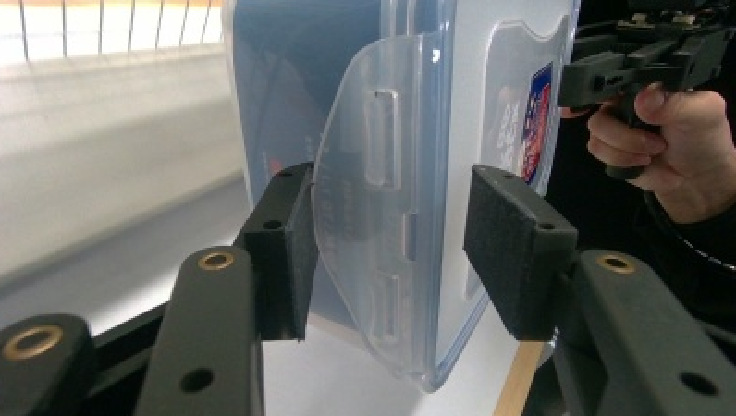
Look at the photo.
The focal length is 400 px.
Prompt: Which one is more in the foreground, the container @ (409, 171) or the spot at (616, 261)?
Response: spot at (616, 261)

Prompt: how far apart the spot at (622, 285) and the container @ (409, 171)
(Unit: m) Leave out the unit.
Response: 0.059

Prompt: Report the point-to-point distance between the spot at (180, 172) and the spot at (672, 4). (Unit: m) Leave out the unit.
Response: 0.336

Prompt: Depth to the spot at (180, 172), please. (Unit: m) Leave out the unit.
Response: 0.285

